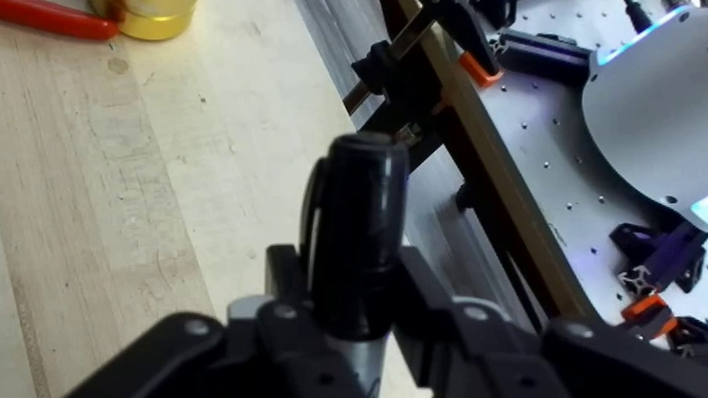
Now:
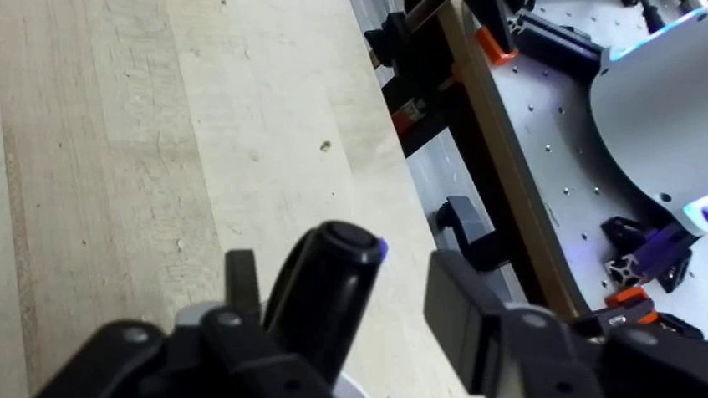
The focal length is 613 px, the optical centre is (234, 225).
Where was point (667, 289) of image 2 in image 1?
[685, 289]
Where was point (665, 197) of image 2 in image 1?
[671, 199]
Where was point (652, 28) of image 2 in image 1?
[637, 26]
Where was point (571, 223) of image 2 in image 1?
[578, 240]
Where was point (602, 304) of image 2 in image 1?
[619, 318]
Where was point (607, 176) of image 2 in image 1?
[609, 184]
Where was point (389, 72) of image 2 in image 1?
[380, 99]
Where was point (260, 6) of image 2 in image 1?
[239, 95]
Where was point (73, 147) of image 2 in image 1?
[78, 284]
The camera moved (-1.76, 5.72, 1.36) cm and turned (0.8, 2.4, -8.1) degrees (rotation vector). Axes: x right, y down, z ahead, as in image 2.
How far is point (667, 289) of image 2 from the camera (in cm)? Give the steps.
In image 1: (685, 289)
Lens distortion: small
Without the rotation = (685, 289) rotated by (-0.8, -2.4, 8.1) degrees = (634, 355)
Shift in y = 355 - 289 = 66 px
Pixels from centre = 355 - 225 = 130 px
Depth = (focal length · move down - pixels from centre · move ahead) / shift = (613 · 5.72 - 130 · 1.36) / 66 = (3506.36 - 176.8) / 66 = 3329.56 / 66 = 50.4 cm
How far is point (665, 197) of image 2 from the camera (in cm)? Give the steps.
In image 1: (671, 199)
Lens distortion: small
Without the rotation = (671, 199) rotated by (-0.8, -2.4, 8.1) degrees = (632, 266)
Shift in y = 266 - 197 = 69 px
Pixels from centre = 266 - 225 = 41 px
Depth = (focal length · move down - pixels from centre · move ahead) / shift = (613 · 5.72 - 41 · 1.36) / 69 = (3506.36 - 55.76) / 69 = 3450.6 / 69 = 50.0 cm
